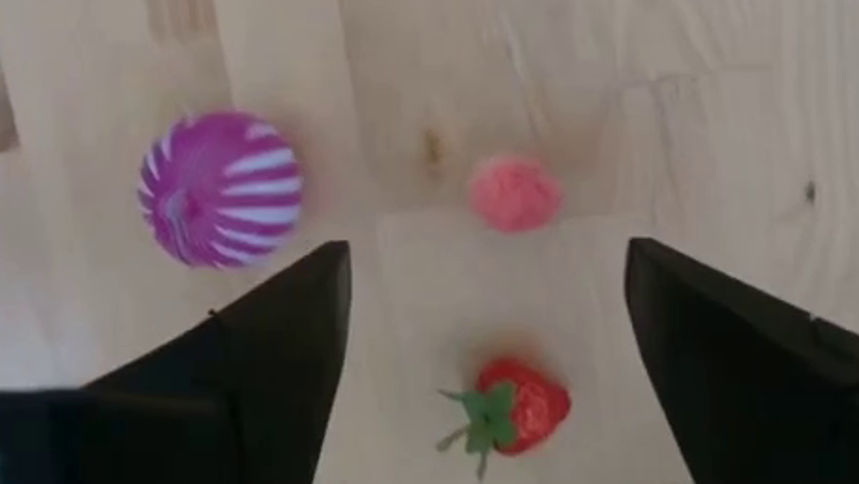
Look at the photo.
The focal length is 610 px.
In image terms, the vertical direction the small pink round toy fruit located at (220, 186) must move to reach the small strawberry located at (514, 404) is down.
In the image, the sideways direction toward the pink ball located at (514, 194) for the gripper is right.
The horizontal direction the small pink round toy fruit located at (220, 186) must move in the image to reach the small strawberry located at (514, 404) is right.
